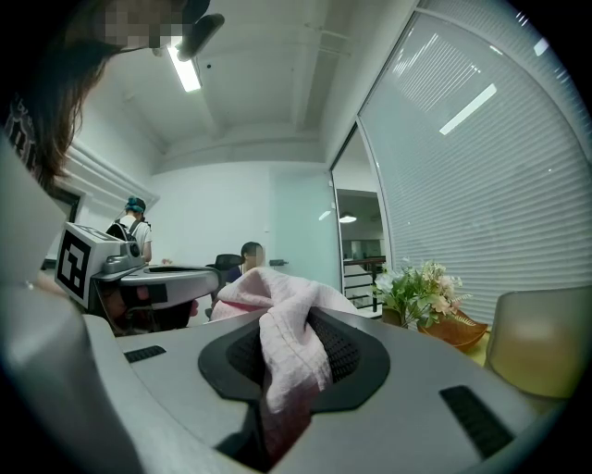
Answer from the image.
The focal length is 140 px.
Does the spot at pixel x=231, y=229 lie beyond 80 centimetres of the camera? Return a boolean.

true

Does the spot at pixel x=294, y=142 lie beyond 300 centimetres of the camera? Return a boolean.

false

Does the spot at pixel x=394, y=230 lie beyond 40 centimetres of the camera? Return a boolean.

true

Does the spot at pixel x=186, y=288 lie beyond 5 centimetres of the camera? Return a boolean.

true

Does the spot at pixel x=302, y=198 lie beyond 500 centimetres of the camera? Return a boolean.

false

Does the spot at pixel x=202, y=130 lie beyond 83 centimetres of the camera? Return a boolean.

true

